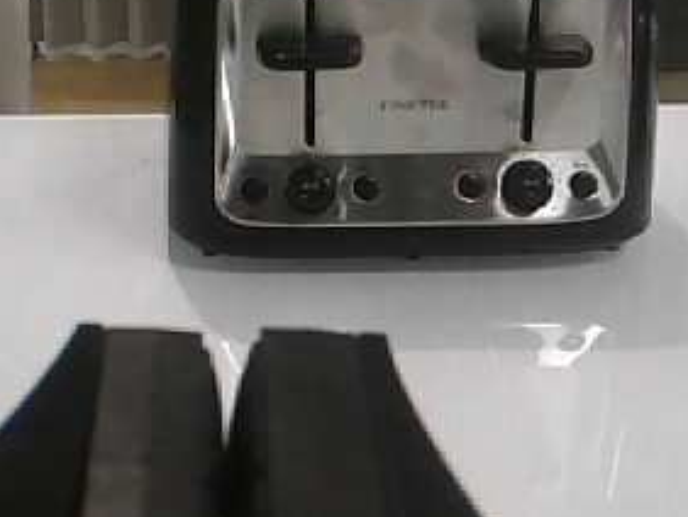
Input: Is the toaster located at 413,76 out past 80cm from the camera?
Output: Nope.
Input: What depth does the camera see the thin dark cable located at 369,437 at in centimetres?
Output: No thin dark cable in view.
